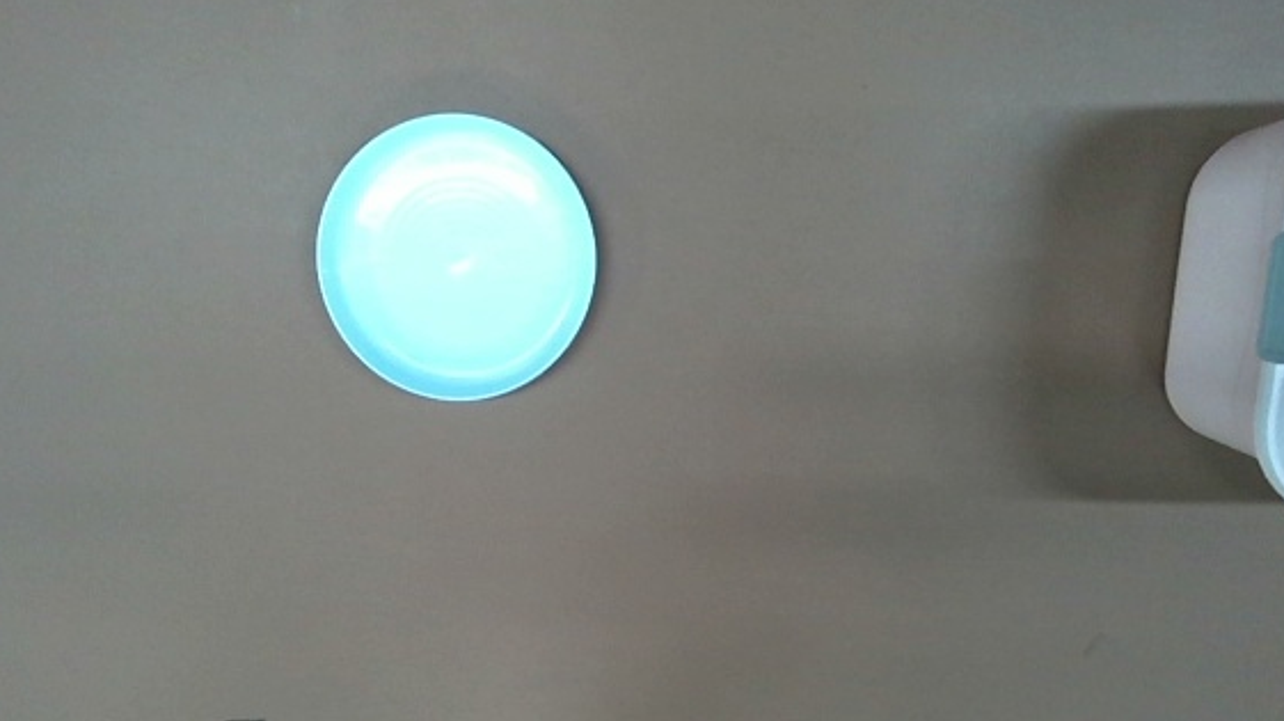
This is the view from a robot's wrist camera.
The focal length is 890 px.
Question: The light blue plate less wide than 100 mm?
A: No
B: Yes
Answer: A

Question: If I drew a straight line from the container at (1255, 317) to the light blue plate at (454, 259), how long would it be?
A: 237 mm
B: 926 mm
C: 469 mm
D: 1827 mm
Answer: C

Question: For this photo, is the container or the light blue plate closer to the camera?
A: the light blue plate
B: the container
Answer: B

